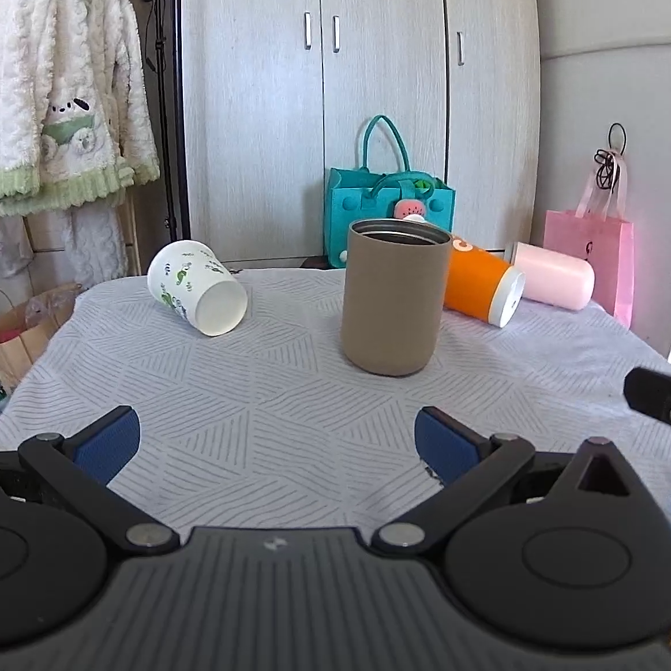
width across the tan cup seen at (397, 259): 2.8 inches
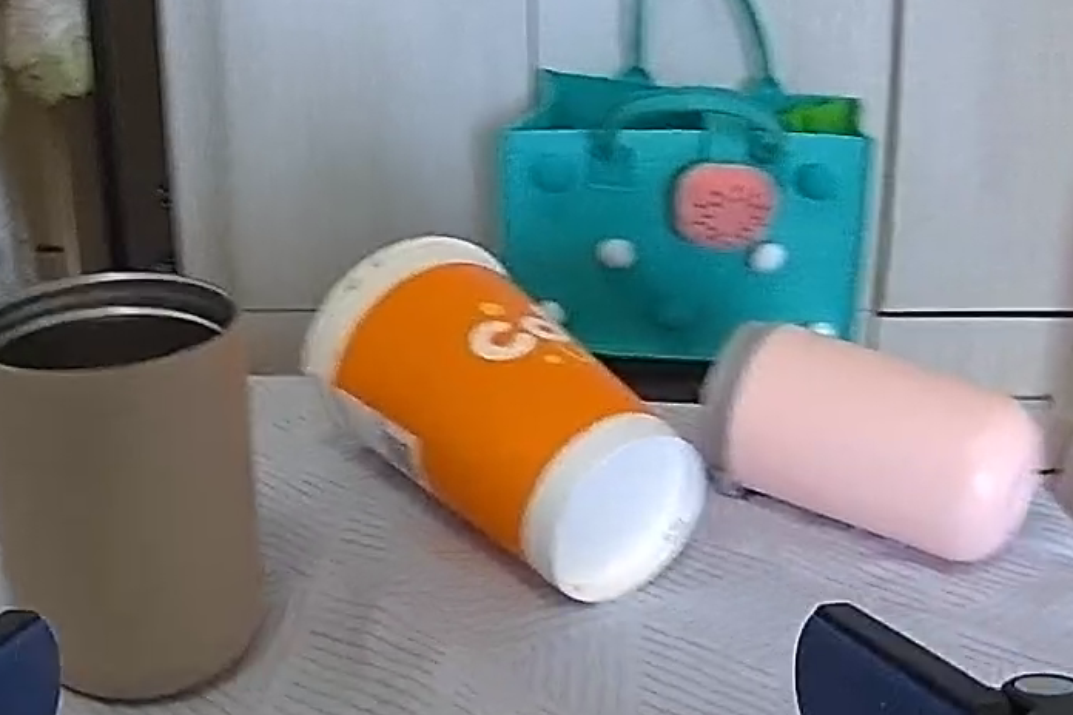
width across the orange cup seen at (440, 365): 2.7 inches
